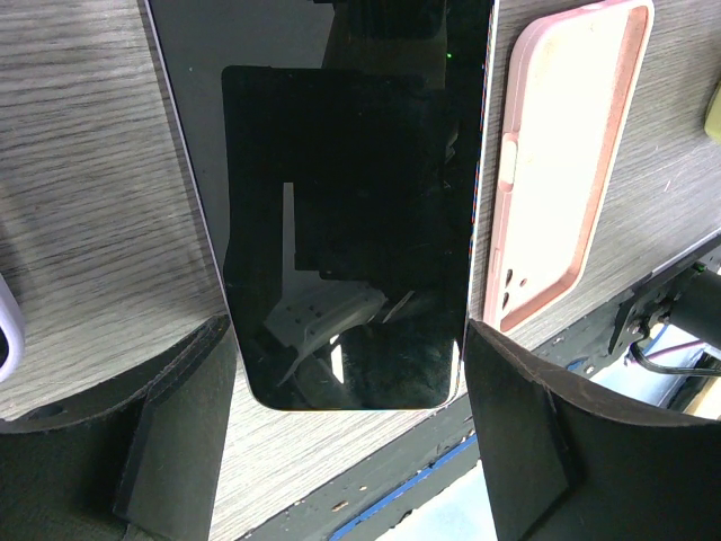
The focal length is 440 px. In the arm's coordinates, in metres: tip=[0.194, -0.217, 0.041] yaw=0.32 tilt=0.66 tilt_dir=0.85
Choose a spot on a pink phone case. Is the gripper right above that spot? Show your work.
Pink phone case: pixel (577, 59)
Going straight down, the gripper lands at: (351, 327)
Gap right in the image ≈ 0.133 m
Gap up in the image ≈ 0.073 m
Image right, in the arm's axes = (cos(yaw), sin(yaw)) = (cos(0.32), sin(0.32)) = (0.949, 0.315)
Image up, in the arm's axes = (-sin(yaw), cos(yaw)) = (-0.315, 0.949)
Move = gap right * image right + gap up * image up = 0.133 * (0.949, 0.315) + 0.073 * (-0.315, 0.949) = (0.103, 0.111) m
Target = tip + move = (0.194, -0.217) + (0.103, 0.111) = (0.297, -0.106) m
Length of the move = sqrt(0.103^2 + 0.111^2) = 0.151 m
Lined up (within 0.02 m)? 0.151 >= 0.02, so no
